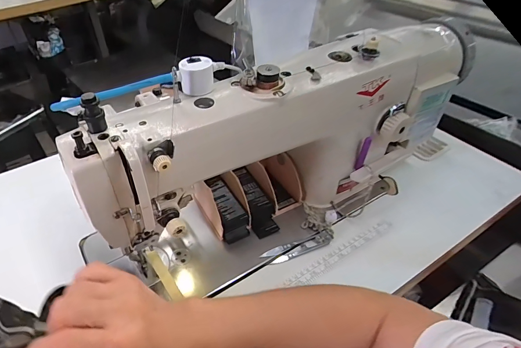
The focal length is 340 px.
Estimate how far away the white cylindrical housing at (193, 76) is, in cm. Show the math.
Edges: (195, 56), (195, 96)
Actual size ≈ 4.5 cm
Apparent size = 96 − 56 = 40 px
Depth = focal length × actual size / apparent size = 340 × 4.5 / 40 = 38.2 cm
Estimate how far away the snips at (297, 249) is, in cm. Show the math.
Edges: (259, 257), (332, 232)
Actual size ≈ 11.0 cm
Apparent size = √((332 − 259)² + (257 − 232)²) = 77 px
Depth = focal length × actual size / apparent size = 340 × 11.0 / 77 = 48.6 cm
